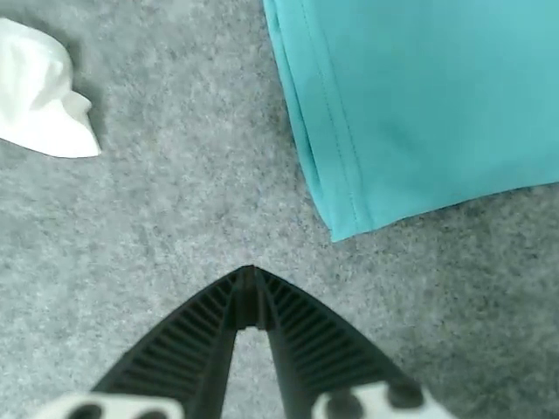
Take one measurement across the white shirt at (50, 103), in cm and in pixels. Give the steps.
Physical span ~ 5.4 cm
Edge pixels: (50, 36), (50, 154)
Span in pixels = 154 - 36 = 118 px
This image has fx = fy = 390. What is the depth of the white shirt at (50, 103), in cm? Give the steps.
Depth = focal length * physical span / span in pixels = 390 * 5.4 / 118 = 17.8 cm
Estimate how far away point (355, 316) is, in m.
0.201
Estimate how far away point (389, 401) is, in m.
0.074
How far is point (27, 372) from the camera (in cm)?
22.1
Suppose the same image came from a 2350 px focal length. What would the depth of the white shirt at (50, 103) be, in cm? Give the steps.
Depth = focal length * physical span / span in pixels = 2350 * 5.4 / 118 = 107.5 cm
